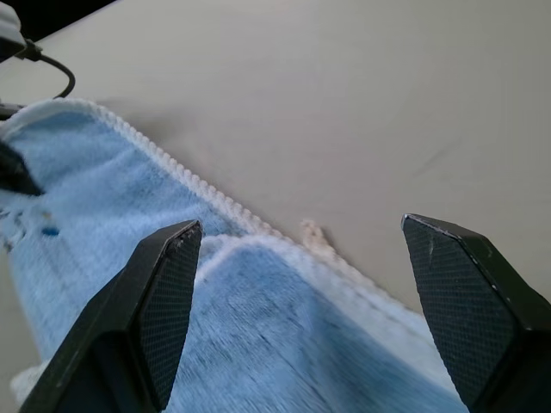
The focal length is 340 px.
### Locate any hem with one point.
223,201

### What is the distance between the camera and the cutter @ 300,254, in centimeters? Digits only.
No cutter in this image.

